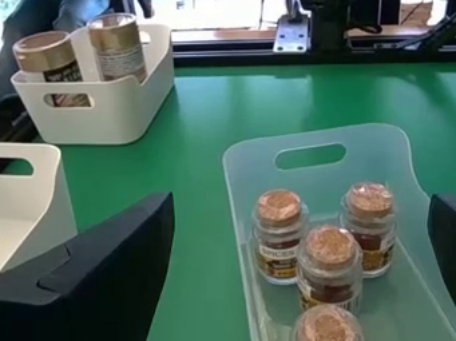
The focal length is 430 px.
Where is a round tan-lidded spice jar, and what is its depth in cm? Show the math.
Location: (280, 207)
Endpoints: (280, 190), (280, 284)
Span in the image = 284 - 190 = 94 px
True span ≈ 6.6 cm
Depth = focal length · true span / span in the image = 430 · 6.6 / 94 = 30.2 cm
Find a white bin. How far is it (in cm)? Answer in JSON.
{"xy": [110, 123], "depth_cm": 47.0}
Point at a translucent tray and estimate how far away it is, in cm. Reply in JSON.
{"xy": [416, 338], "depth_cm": 27.4}
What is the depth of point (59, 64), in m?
0.451
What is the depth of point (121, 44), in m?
0.494
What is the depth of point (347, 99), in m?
0.554
